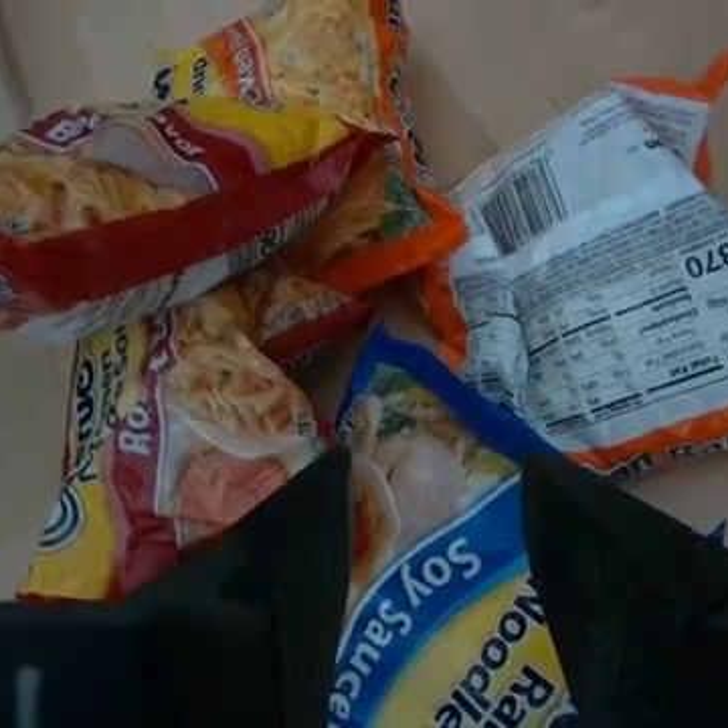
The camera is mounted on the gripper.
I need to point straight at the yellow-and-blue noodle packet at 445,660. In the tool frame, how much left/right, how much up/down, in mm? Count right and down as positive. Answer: (3, 58)
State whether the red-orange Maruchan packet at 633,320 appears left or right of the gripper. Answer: right
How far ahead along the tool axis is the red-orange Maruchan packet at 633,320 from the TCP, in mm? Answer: 69
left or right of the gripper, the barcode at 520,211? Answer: right
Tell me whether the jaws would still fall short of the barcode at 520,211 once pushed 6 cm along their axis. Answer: yes
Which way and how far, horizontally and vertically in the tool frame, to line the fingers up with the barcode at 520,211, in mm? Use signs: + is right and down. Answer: (29, -33)
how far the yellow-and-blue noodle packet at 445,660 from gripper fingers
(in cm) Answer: 6.2
